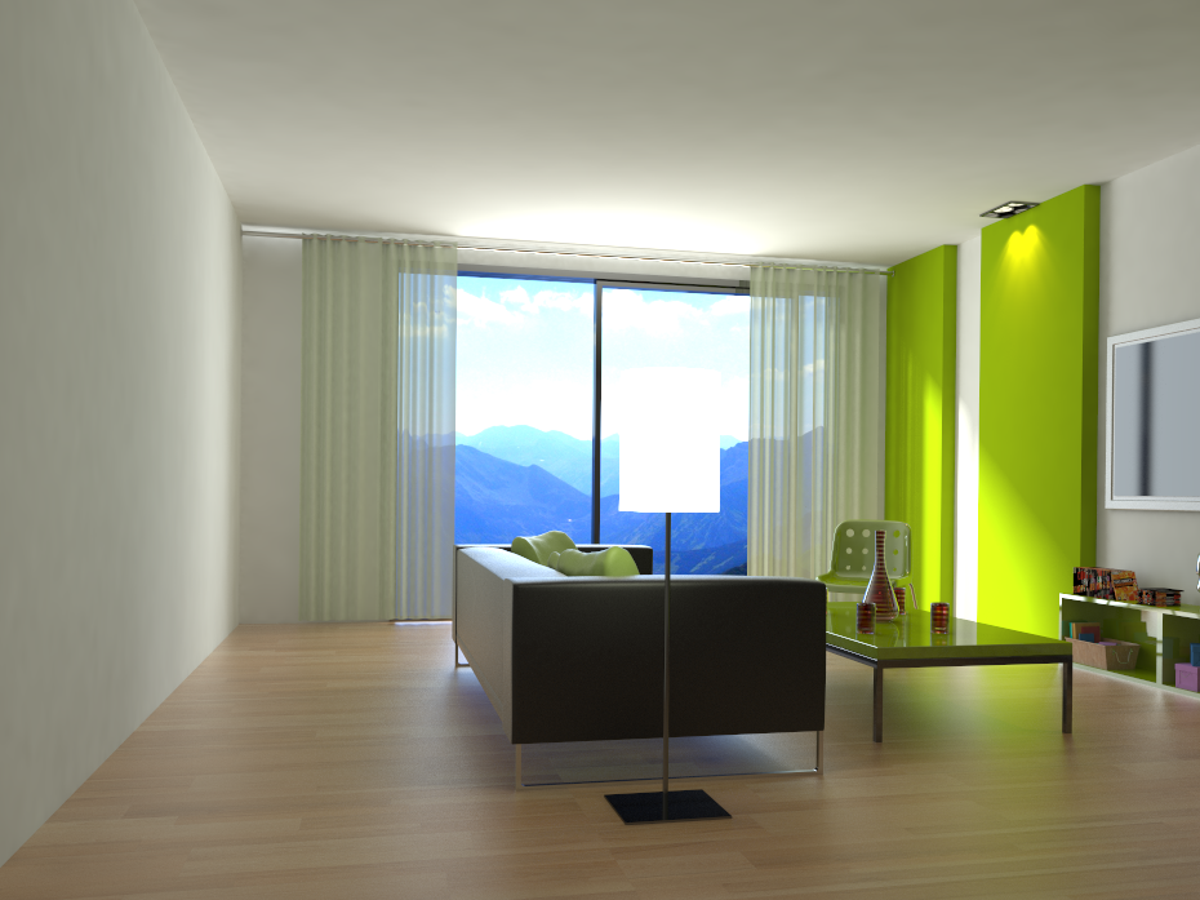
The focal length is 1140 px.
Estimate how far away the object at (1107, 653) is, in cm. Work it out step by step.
Edges: (1072, 654), (1138, 655)
Real size ~ 34.4 cm
Apparent size = sqrt((1138 - 1072)**2 + (655 - 654)**2) = 66 px
Distance from the camera = focal length * real size / apparent size = 1140 * 34.4 / 66 = 594.2 cm
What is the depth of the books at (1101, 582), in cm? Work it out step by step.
Edges: (1072, 580), (1138, 587)
Real size ~ 34.6 cm
Apparent size = sqrt((1138 - 1072)**2 + (587 - 580)**2) = 66 px
Distance from the camera = focal length * real size / apparent size = 1140 * 34.6 / 66 = 597.6 cm
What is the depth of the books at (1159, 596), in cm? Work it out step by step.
Edges: (1136, 595), (1181, 598)
Real size ~ 21.7 cm
Apparent size = sqrt((1181 - 1136)**2 + (598 - 595)**2) = 45 px
Distance from the camera = focal length * real size / apparent size = 1140 * 21.7 / 45 = 549.7 cm
